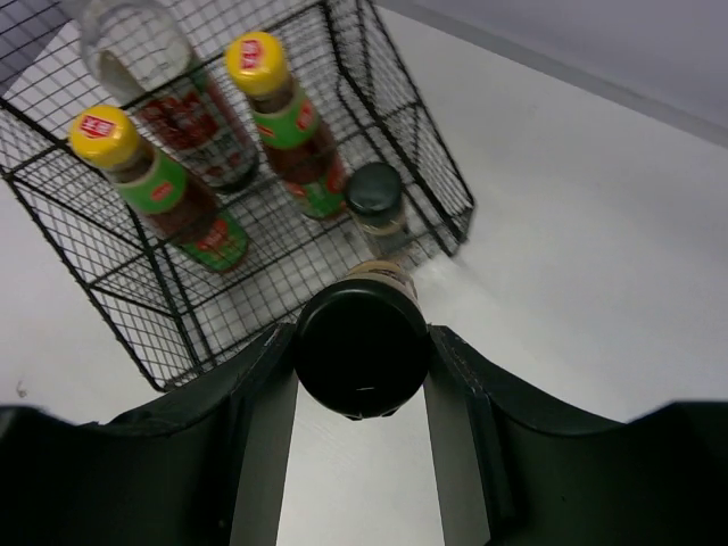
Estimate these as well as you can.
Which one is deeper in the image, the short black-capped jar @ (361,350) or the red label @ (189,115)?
The red label
